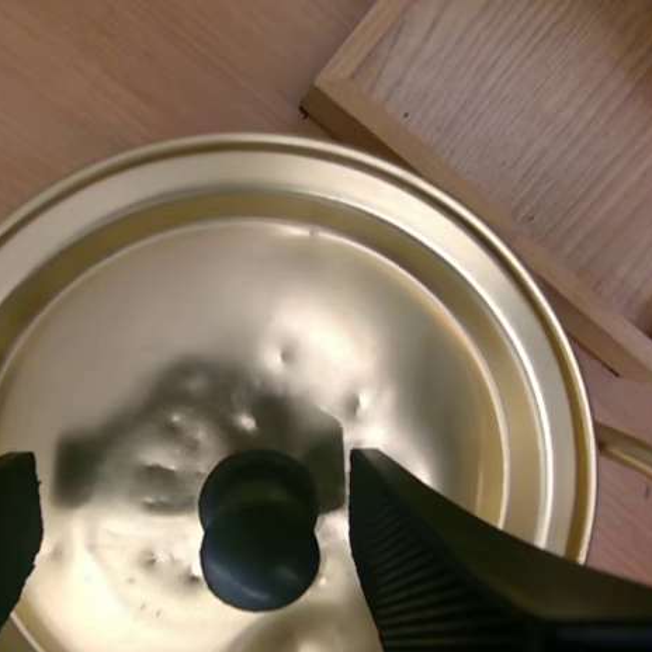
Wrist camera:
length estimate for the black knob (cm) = 3.4
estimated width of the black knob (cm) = 2.1
